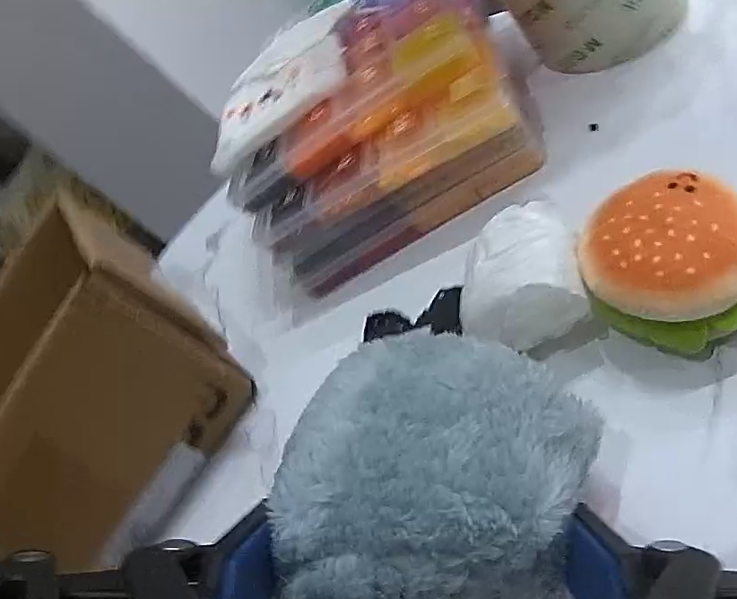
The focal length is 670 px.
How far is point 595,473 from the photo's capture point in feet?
0.59

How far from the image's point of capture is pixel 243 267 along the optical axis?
38.3 centimetres

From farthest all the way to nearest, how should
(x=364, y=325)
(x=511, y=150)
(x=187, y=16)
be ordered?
1. (x=187, y=16)
2. (x=364, y=325)
3. (x=511, y=150)

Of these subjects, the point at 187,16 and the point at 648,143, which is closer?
the point at 648,143

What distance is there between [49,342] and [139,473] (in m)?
0.07

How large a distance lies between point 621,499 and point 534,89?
205mm

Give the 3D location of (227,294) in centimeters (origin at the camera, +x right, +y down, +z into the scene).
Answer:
(-8.1, -0.3, 37.9)

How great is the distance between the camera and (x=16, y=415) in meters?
0.24

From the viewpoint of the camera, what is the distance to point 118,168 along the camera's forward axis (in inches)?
39.55

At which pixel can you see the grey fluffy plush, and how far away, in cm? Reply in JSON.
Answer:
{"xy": [431, 471], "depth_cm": 11.9}

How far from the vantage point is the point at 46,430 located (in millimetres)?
246

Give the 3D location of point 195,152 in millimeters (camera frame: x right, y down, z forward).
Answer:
(-268, -228, 998)

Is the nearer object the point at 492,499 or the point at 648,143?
the point at 492,499

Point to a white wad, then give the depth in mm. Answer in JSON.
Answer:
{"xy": [521, 281], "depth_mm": 188}

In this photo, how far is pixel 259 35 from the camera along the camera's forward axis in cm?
121.2

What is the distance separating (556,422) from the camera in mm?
126

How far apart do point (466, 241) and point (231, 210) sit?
218 mm

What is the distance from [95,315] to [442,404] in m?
0.17

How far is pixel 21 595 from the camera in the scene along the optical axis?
0.255ft

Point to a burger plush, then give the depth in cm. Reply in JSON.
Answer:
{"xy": [674, 273], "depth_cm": 16.3}
